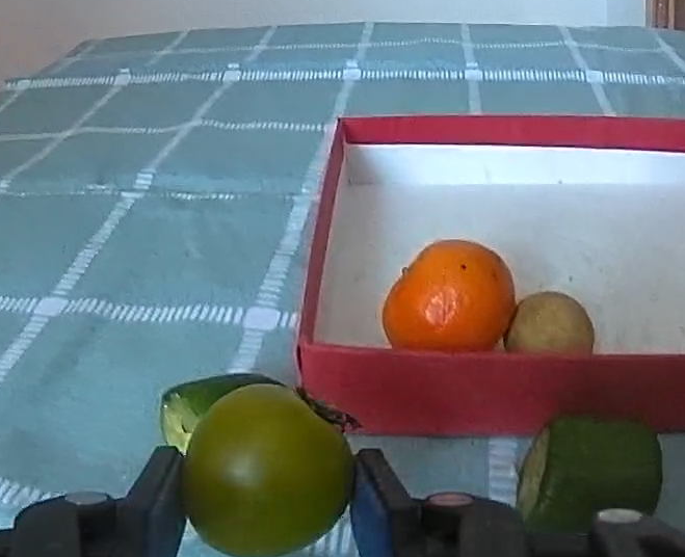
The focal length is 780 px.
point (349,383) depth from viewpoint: 0.220 metres
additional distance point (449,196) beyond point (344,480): 0.223 metres
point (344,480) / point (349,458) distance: 0.005 metres
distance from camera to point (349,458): 0.146 metres
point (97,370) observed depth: 0.267 metres
